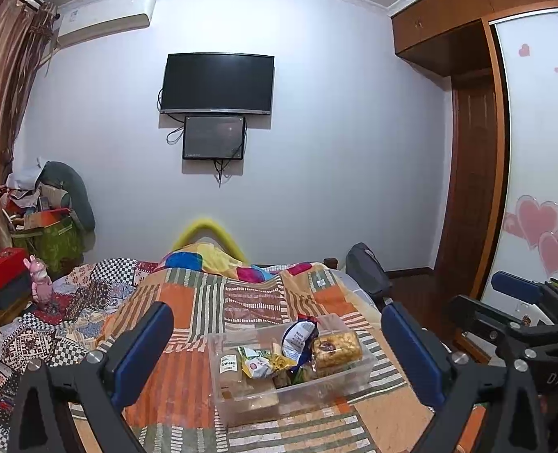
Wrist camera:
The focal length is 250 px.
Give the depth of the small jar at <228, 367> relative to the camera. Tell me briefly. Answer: It's roughly 306 millimeters from the lens.
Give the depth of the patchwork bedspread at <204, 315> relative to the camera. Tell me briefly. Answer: It's roughly 663 millimeters from the lens.
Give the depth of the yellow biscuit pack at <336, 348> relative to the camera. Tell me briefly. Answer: It's roughly 345 millimeters from the lens.
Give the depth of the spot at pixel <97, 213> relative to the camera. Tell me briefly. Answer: It's roughly 1457 millimeters from the lens.
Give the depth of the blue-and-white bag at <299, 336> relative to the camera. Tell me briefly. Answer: It's roughly 377 millimeters from the lens.
